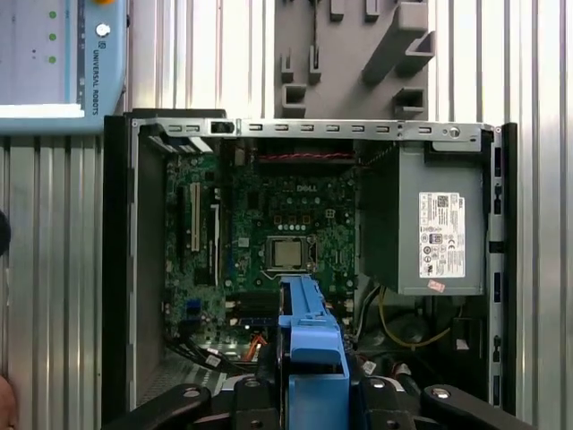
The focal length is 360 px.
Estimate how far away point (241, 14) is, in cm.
47.3
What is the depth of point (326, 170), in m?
0.407
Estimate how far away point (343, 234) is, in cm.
46.1
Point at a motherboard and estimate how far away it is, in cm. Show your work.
Location: (245, 227)
Endpoints: (166, 247), (355, 251)
Size in the image = sqrt((355 - 166)^2 + (251 - 247)^2) = 189 px
True size ≈ 24.3 cm
Distance = focal length * true size / size in the image = 360 * 24.3 / 189 = 46.3 cm
